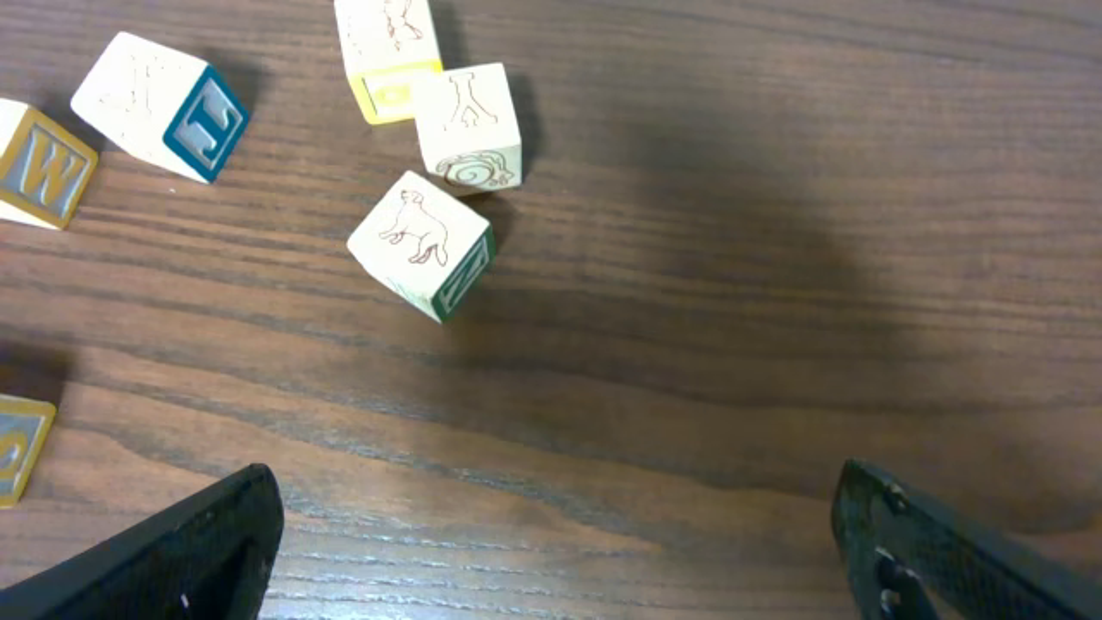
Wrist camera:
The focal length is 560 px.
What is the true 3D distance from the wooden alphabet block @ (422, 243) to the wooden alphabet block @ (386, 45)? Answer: 6.7 cm.
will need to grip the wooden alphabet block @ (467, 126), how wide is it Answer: 2.9 cm.
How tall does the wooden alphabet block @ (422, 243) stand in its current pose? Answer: 3.0 cm.
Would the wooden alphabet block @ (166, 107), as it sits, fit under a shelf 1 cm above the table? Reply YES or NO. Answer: NO.
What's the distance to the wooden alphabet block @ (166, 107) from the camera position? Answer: 16.5 cm.
